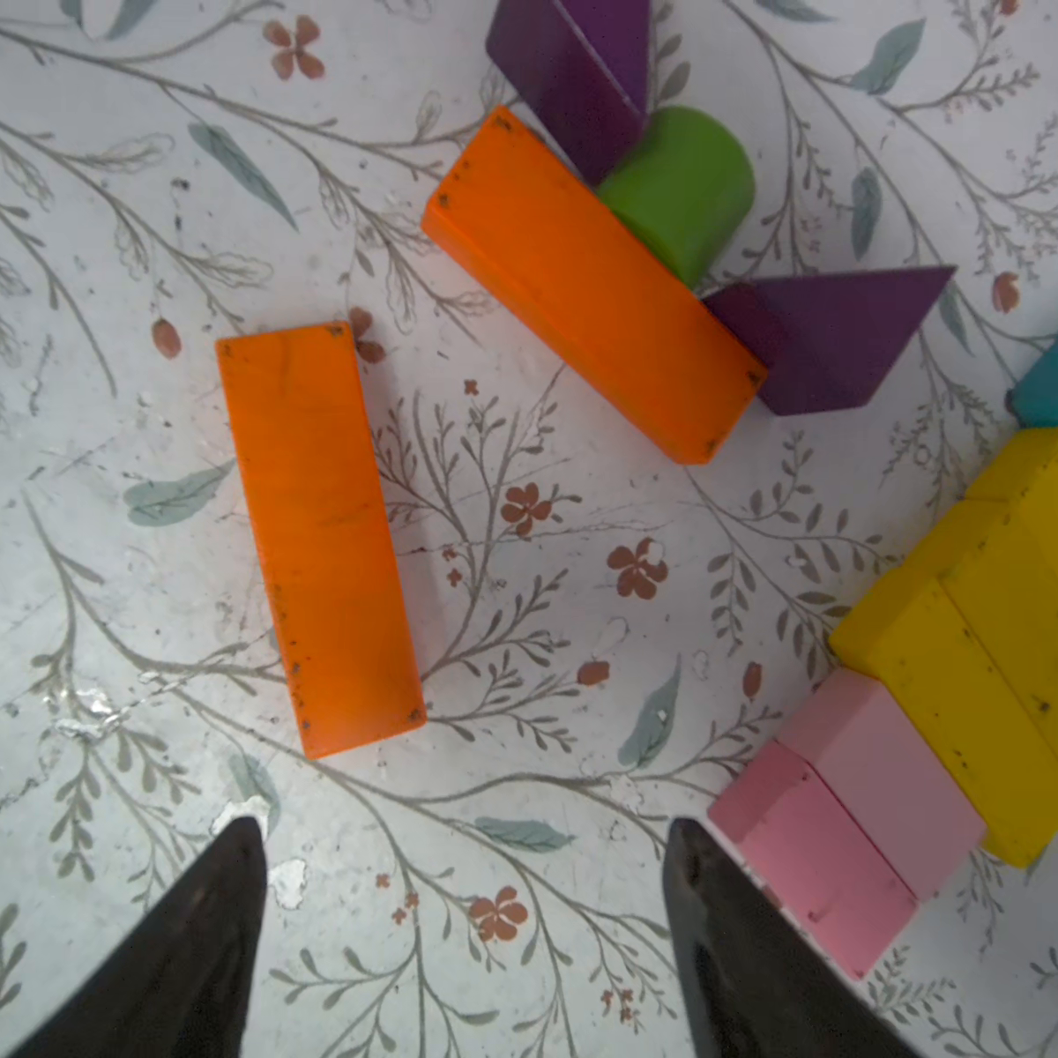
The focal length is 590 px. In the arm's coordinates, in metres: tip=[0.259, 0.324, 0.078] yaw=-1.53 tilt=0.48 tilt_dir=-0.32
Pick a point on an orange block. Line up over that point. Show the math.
Orange block: at (319, 541)
Spot straight below the gripper: (427, 723)
Offset right in the picture ≈ -0.026 m
Offset up in the picture ≈ 0.045 m
Picture right, in the arm's axes = (cos(yaw), sin(yaw)) = (cos(-1.53), sin(-1.53)) = (0.041, -0.999)
Picture up, in the arm's axes = (-sin(yaw), cos(yaw)) = (0.999, 0.041)
Move = offset right · picture right + offset up · picture up = -0.026 · (0.041, -0.999) + 0.045 · (0.999, 0.041) = (0.044, 0.028) m
Goal = tip + move = (0.259, 0.324) + (0.044, 0.028) = (0.303, 0.352) m
Distance to move = √(0.044² + 0.028²) = 0.052 m
Already lined up (within 0.02 m)? 0.052 ≥ 0.02, so no
